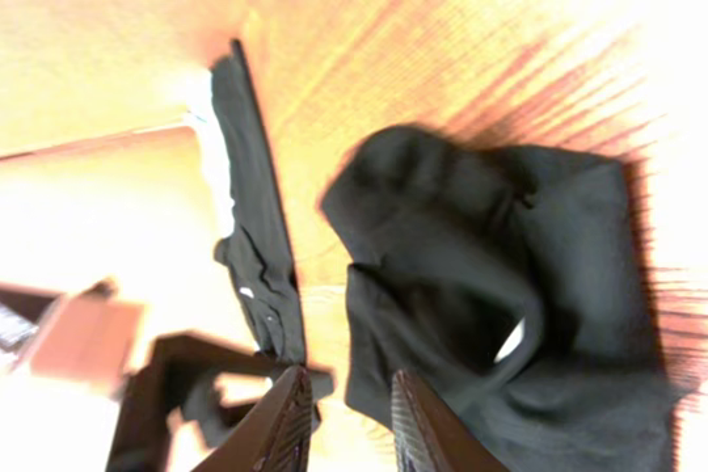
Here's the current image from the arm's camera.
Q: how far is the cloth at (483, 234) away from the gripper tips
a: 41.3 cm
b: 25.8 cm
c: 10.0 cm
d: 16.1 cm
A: d
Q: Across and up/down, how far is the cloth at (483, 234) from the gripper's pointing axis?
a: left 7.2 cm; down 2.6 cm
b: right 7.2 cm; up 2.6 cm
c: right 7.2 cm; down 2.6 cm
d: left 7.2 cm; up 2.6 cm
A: c
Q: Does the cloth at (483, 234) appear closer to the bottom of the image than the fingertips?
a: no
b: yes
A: a
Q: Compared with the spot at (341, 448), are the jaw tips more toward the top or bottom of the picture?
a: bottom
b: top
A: b
